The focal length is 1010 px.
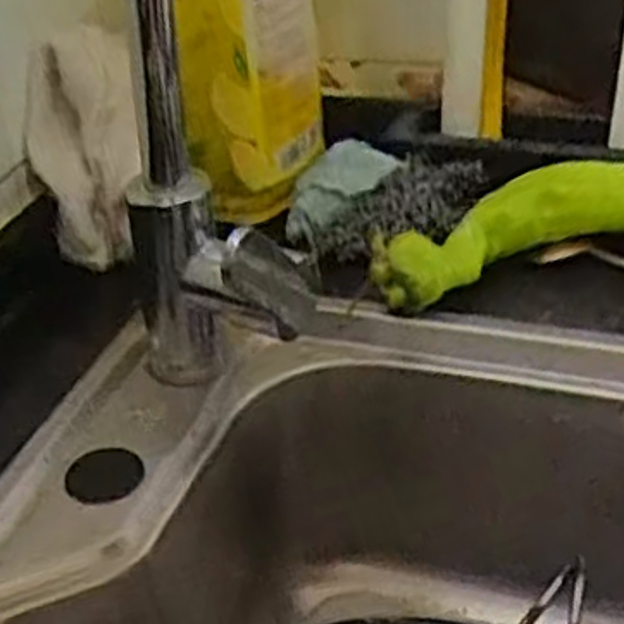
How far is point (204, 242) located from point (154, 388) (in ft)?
0.29

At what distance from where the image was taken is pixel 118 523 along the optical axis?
0.47 m

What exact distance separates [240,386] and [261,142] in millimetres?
174

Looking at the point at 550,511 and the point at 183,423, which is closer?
the point at 183,423

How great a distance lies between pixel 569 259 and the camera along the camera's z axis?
619 millimetres

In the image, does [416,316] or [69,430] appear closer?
[69,430]

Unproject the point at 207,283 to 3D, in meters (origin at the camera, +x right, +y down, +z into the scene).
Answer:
(-0.054, -0.014, 0.525)

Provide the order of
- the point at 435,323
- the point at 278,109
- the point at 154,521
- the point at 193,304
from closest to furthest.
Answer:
the point at 154,521, the point at 193,304, the point at 435,323, the point at 278,109

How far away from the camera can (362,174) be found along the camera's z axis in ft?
2.20

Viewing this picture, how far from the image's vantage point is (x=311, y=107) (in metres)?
0.69

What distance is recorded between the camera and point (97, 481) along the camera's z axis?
19.37 inches

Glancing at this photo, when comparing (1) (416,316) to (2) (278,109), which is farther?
(2) (278,109)

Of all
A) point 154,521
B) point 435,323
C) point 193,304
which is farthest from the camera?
point 435,323

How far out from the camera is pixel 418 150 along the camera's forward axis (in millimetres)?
685

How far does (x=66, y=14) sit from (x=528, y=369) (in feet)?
1.29

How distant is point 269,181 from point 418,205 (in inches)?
3.90

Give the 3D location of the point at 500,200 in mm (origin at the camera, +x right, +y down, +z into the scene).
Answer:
(111, -65, 623)

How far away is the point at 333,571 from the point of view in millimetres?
625

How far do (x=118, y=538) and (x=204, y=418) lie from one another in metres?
0.09

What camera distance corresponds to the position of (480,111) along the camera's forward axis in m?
0.71

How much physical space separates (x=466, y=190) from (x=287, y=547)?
0.828 feet

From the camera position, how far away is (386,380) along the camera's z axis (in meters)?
0.58

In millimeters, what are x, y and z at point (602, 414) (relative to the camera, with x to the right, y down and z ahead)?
(157, 57, 561)
